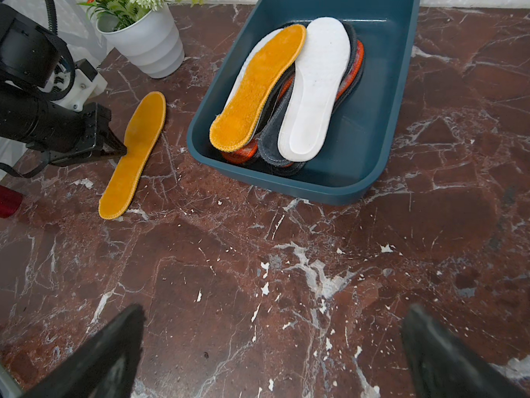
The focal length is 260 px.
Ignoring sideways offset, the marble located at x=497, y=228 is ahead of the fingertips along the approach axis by 155 mm.
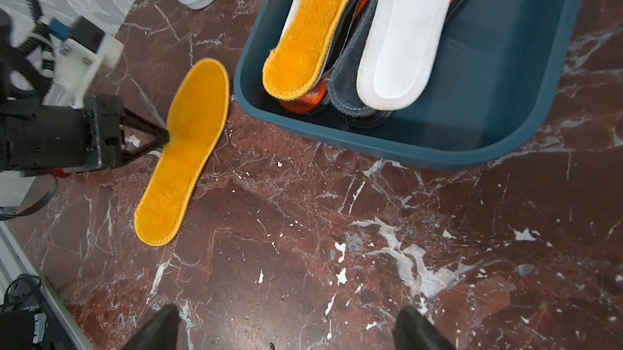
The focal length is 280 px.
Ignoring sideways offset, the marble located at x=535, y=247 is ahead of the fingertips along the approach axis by 93 mm.
